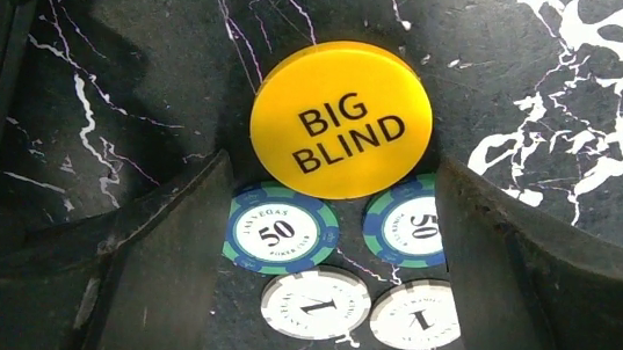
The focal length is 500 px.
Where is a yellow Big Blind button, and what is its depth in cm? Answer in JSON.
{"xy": [341, 112], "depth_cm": 13.5}
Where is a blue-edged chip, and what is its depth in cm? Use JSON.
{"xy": [283, 228], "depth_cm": 16.1}
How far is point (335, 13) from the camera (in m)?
0.126
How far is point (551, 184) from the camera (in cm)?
16.0
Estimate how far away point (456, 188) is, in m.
0.121
